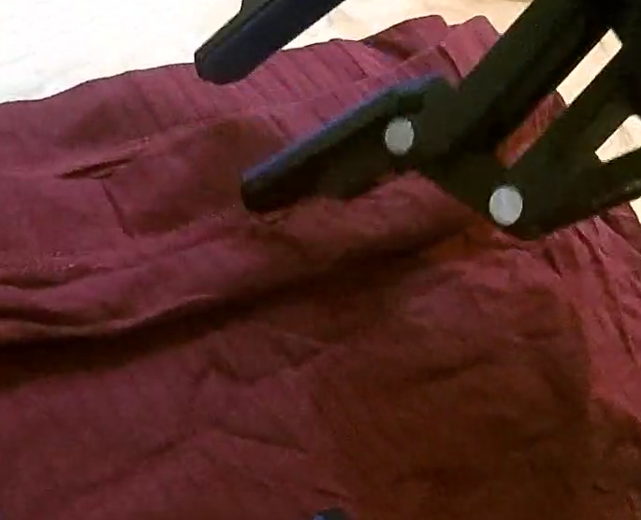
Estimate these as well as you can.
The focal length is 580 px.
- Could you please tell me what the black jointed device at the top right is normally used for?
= It is a gripper, normally used for grasping and picking up objects.
- What's the z-distance of the maroon garment at (x=166, y=388) from the camera, in inches?
= 6.1
- Where along the depth axis is the point at (x=427, y=412), counting from the camera, in inches?
= 7.5
- Could you estimate how far the point at (x=271, y=496) is from the camera, in inches?
= 6.1
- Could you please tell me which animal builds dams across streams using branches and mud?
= A beaver
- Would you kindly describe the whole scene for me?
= A wrinkled piece of dark red fabric fills most of the view, lying on a pale surface. A black gripper with jointed fingers reaches in from the top right, and a small dark tip shows at the bottom edge.
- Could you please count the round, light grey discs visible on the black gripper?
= There are two round, light grey discs on the gripper.
- Work out how far the point at (x=130, y=135) is from the camera's viewpoint. Use inches.
= 7.2
